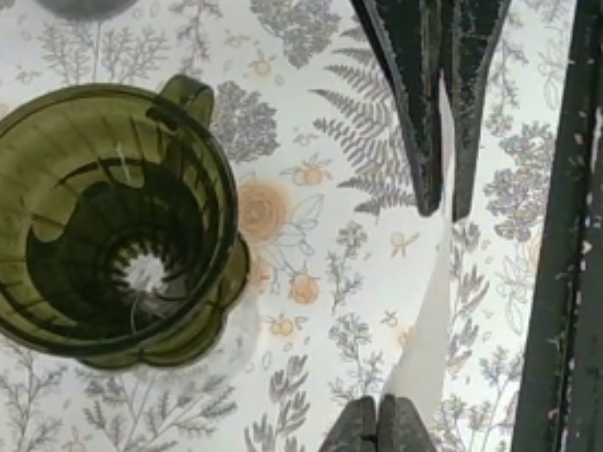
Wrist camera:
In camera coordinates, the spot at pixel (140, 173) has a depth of 37.1 centimetres.
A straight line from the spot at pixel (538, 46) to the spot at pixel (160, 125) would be 31.5 centimetres long.
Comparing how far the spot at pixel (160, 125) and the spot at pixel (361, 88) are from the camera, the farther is the spot at pixel (361, 88).
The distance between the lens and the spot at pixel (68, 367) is 52.1 centimetres.
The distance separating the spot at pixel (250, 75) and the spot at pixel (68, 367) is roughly 21.6 centimetres.
